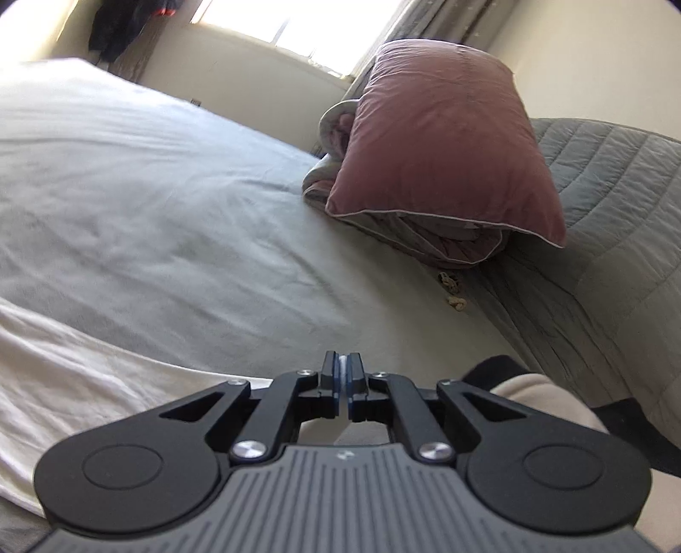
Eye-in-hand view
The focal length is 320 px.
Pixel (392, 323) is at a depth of 15.5 inches.
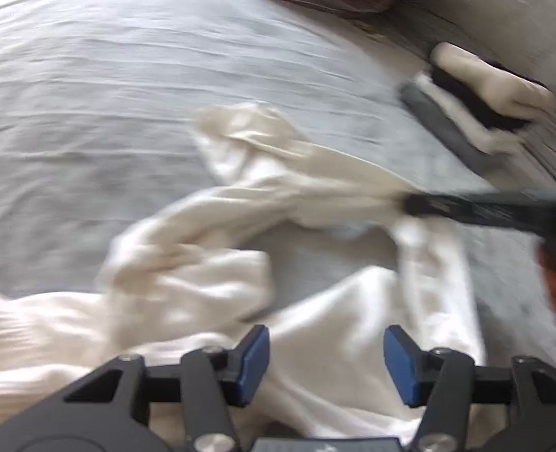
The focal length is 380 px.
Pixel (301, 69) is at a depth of 21.2 inches.
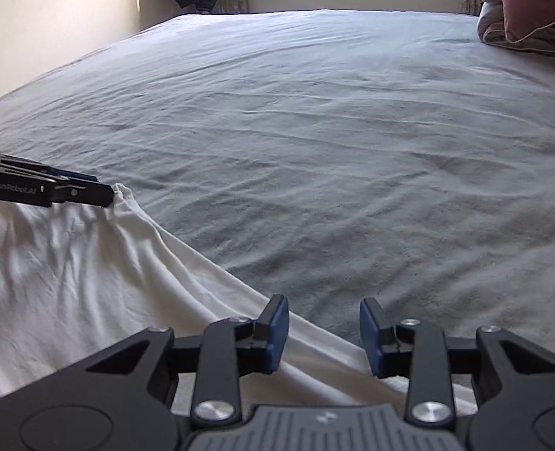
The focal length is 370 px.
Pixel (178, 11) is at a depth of 90.3 inches.
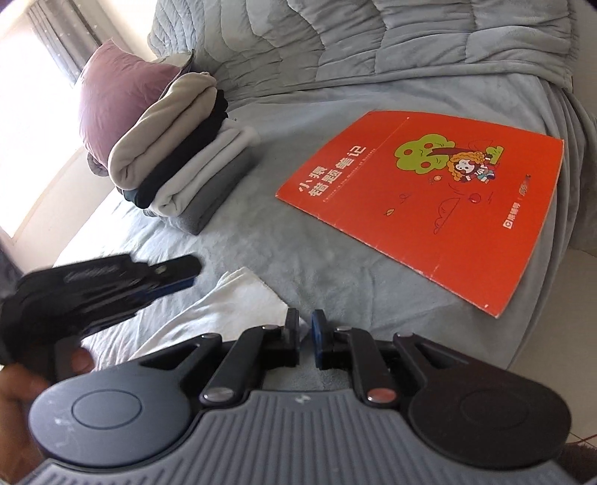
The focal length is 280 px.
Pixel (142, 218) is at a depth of 21.4 inches.
